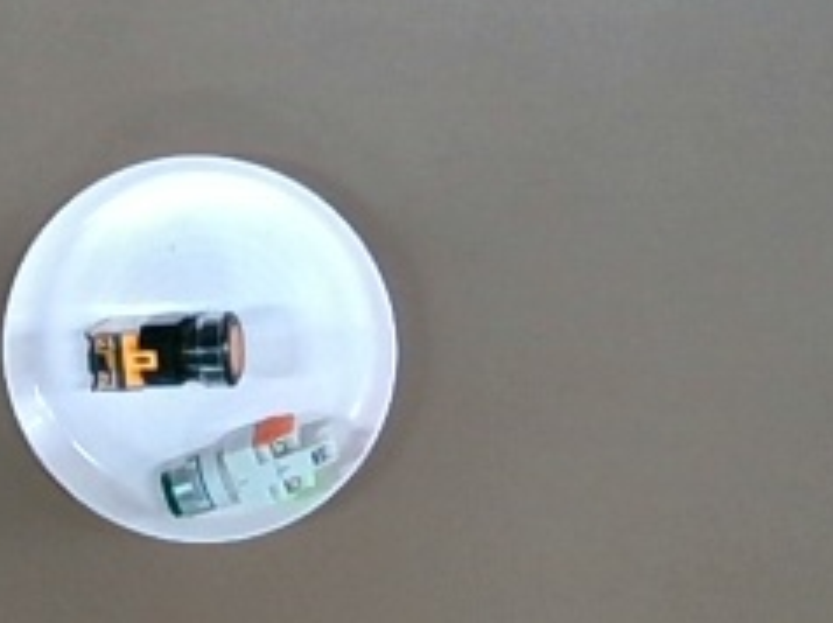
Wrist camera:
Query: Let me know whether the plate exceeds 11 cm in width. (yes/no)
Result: yes
